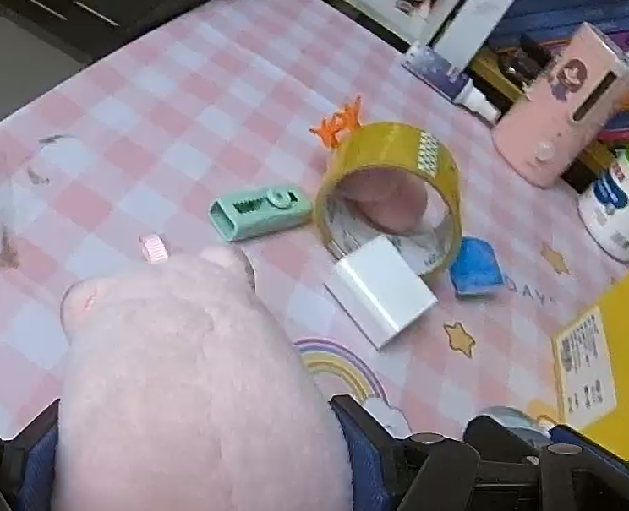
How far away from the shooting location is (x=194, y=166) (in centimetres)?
37.2

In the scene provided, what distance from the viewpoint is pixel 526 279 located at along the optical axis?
50.0 cm

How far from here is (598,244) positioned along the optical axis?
25.06 inches

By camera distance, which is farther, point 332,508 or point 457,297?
point 457,297

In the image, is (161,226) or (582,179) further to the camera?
(582,179)

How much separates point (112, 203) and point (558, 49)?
1.973 feet

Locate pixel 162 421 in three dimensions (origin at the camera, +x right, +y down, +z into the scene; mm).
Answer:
(-27, 31, 111)

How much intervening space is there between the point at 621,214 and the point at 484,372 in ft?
1.063

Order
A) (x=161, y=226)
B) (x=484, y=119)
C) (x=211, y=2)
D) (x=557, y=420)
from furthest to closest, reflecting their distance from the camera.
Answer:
(x=484, y=119) → (x=211, y=2) → (x=557, y=420) → (x=161, y=226)

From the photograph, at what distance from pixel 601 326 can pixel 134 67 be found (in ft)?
1.222

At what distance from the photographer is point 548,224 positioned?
59.5 cm

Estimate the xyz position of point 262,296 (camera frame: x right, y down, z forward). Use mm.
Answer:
(-27, 22, 334)

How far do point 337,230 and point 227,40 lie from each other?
0.214 metres

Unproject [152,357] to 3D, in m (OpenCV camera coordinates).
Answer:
(-0.032, 0.021, 0.122)

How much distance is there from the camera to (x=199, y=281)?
14.6 cm

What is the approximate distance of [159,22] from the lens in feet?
1.528

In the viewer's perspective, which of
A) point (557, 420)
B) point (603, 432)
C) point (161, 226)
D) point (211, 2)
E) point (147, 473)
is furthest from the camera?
point (211, 2)

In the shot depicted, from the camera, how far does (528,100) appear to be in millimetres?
608

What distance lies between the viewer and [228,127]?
0.416 metres

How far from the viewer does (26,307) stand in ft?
0.836

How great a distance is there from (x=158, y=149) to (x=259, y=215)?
0.249 ft

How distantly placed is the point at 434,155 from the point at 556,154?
318mm

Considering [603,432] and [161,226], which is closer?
[161,226]
